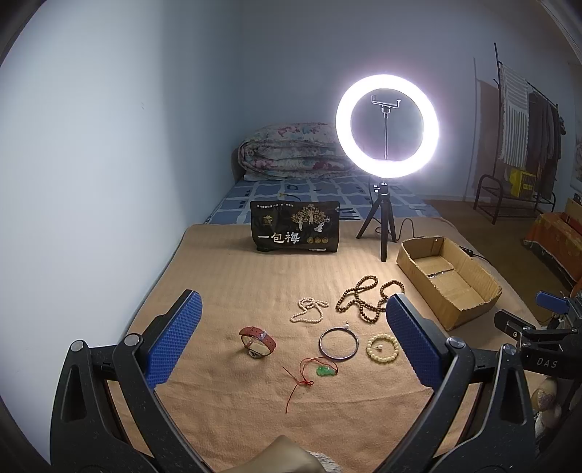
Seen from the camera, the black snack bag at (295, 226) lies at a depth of 597 millimetres.
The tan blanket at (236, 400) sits 262 millimetres from the camera.
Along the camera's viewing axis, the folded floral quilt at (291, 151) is 1248 millimetres out.
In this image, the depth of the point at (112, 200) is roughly 361 millimetres.
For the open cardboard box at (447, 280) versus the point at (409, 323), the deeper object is the open cardboard box at (447, 280).
